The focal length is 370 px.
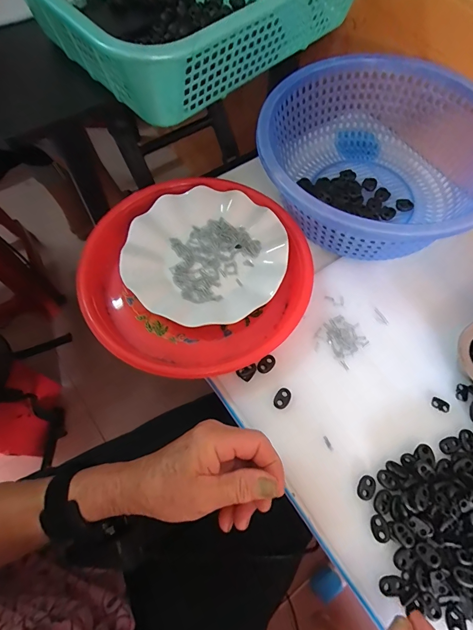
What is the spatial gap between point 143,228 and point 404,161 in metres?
0.375

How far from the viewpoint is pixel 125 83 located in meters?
0.361

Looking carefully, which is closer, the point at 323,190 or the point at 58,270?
the point at 323,190

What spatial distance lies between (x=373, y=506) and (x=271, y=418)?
4.77 inches

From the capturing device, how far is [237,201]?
1.527 feet

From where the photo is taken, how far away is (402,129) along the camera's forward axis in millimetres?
508

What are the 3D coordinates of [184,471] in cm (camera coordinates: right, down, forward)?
(-3.9, 11.8, 27.7)

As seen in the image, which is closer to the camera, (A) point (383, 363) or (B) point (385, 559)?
(B) point (385, 559)

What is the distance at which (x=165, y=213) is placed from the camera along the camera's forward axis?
45.0 cm

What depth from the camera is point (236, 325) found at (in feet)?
1.322

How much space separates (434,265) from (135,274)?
1.169ft

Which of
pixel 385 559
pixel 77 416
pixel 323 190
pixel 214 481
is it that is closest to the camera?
pixel 214 481

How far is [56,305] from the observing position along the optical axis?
1121mm

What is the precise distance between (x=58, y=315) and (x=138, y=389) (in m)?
0.367

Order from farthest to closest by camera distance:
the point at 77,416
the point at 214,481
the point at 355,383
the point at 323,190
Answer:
the point at 77,416 > the point at 323,190 > the point at 355,383 > the point at 214,481

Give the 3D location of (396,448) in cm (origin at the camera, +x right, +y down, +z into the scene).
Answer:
(15.7, 13.2, 35.9)

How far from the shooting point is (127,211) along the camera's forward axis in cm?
43.9

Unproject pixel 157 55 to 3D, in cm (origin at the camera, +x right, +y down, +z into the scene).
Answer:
(-6.4, -21.1, 29.6)

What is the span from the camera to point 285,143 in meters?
0.485

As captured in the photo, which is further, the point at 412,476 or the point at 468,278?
the point at 468,278

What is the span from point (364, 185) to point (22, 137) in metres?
0.681

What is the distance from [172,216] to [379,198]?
0.272 meters

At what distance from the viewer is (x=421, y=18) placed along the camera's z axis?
0.462 m
